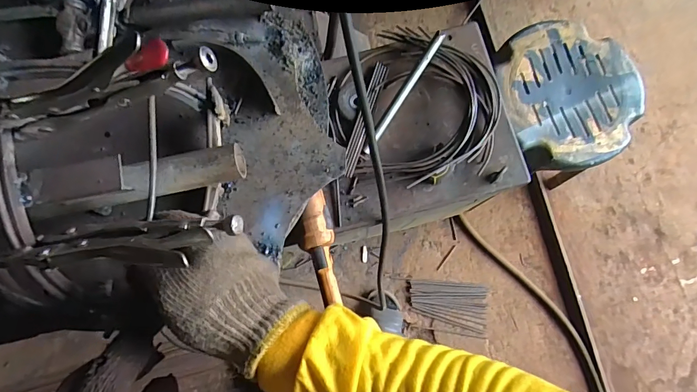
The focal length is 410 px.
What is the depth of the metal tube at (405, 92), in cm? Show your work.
Edge pixels: (443, 32), (375, 137)
Actual span ≈ 22.1 cm
Apparent span = √((443 − 375)² + (137 − 32)²) = 125 px
Distance = focal length × actual span ÷ apparent span = 410 × 22.1 ÷ 125 = 72.5 cm
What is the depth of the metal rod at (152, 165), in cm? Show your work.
Edge pixels: (153, 94), (151, 221)
Actual span ≈ 9.8 cm
Apparent span = √((153 − 151)² + (221 − 94)²) = 127 px
Distance = focal length × actual span ÷ apparent span = 410 × 9.8 ÷ 127 = 31.6 cm
